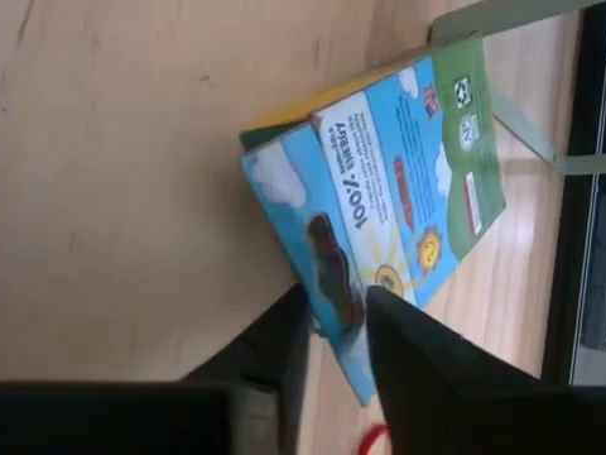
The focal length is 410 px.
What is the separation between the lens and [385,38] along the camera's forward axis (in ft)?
0.506

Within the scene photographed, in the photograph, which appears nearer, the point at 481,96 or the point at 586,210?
the point at 481,96

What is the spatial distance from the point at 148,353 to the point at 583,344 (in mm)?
375

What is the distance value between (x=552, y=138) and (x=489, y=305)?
0.156 metres

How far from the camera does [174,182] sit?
9.9 cm

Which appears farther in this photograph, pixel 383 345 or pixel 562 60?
pixel 562 60

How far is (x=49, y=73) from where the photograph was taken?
0.079m

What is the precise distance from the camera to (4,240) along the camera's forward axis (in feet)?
0.248

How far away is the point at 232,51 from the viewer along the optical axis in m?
0.108

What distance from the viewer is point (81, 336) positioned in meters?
0.086

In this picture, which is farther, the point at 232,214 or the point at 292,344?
the point at 232,214

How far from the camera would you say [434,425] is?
6.4 centimetres

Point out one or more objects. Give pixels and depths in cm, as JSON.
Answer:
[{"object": "flat green-white-blue packet", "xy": [399, 166], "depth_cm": 11.1}]

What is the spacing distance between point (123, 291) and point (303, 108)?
0.203ft

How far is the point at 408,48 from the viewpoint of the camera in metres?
0.166

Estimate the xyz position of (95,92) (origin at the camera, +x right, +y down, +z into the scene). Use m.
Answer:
(-0.043, -0.028, 0.085)

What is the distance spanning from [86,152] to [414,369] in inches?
3.04

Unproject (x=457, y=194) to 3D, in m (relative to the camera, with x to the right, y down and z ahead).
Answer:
(0.051, -0.011, 0.134)
